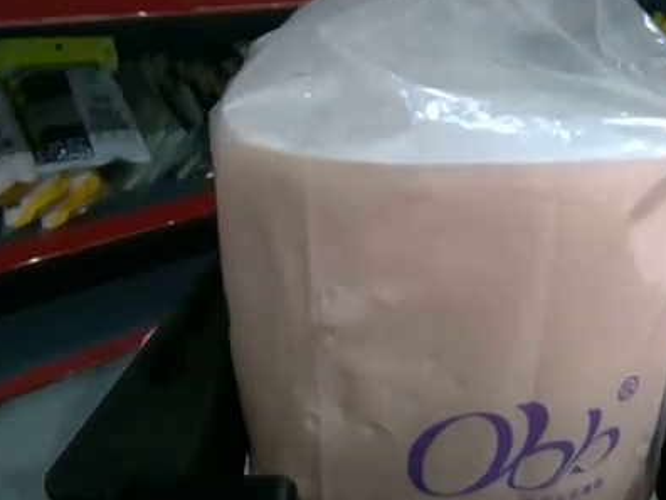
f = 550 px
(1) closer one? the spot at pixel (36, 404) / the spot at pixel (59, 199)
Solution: the spot at pixel (59, 199)
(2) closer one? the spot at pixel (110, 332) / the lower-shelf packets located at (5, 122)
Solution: the lower-shelf packets located at (5, 122)
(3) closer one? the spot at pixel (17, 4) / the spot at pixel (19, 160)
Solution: the spot at pixel (17, 4)
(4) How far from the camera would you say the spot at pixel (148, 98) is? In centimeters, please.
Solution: about 91.8 centimetres
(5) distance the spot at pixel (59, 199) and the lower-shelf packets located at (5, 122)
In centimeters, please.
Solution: about 12.1 centimetres
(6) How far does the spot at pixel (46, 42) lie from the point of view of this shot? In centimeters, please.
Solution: about 84.6 centimetres
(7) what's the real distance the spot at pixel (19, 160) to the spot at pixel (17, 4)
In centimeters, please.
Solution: about 32.5 centimetres
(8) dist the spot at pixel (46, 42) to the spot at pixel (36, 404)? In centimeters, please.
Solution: about 71.8 centimetres
